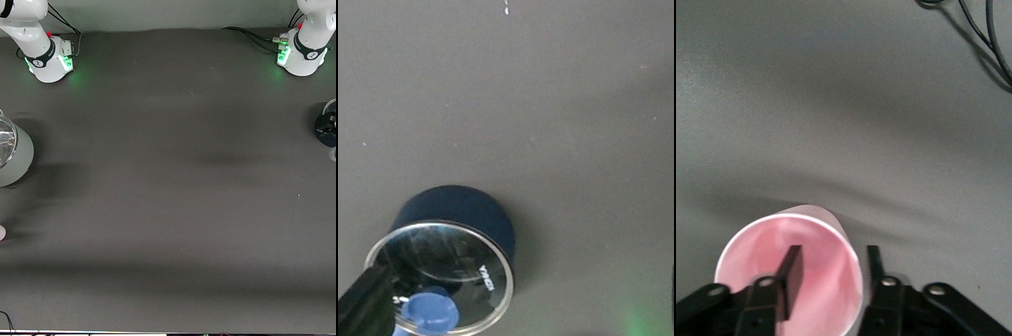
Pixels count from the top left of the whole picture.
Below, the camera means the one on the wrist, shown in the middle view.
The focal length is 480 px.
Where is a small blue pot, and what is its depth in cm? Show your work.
Pixel: (456, 219)
Edges: (413, 197), (484, 329)
Size in pixels = sqrt((484 - 413)^2 + (329 - 197)^2) = 150 px
Real size: about 17.8 cm
Distance = focal length * real size / size in pixels = 480 * 17.8 / 150 = 57.0 cm
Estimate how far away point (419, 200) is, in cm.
58.1
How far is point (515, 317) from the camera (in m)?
0.685
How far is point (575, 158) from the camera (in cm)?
58.7
